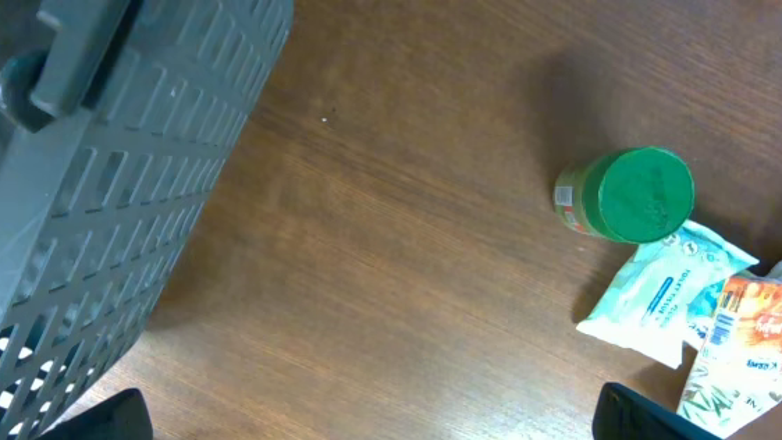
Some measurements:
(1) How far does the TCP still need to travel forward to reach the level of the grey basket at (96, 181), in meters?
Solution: 0.091 meters
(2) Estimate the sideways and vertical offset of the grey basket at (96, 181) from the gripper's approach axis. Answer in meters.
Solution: 0.104 meters to the left, then 0.022 meters up
